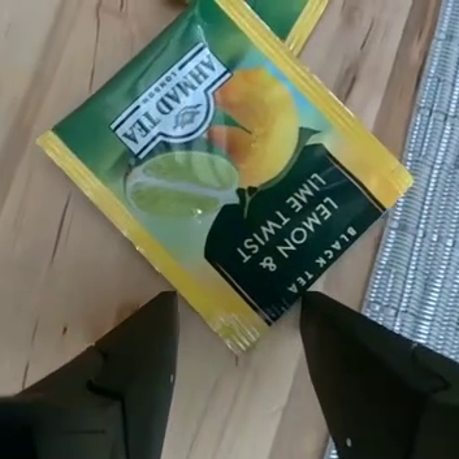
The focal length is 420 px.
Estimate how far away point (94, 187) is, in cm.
10.1
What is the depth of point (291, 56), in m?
0.10
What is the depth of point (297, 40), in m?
0.11
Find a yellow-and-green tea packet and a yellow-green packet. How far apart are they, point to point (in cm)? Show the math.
Yellow-and-green tea packet: at (215, 150), depth ≈ 10.2 cm
Yellow-green packet: at (298, 21), depth ≈ 10.6 cm
Gap across the image ≈ 4.0 cm
Depth gap = 10.6 - 10.2 = 0.4 cm
Straight-line distance = sqrt(gap across the image^2 + depth gap^2) = sqrt(4.0^2 + 0.4^2) = 4.0 cm
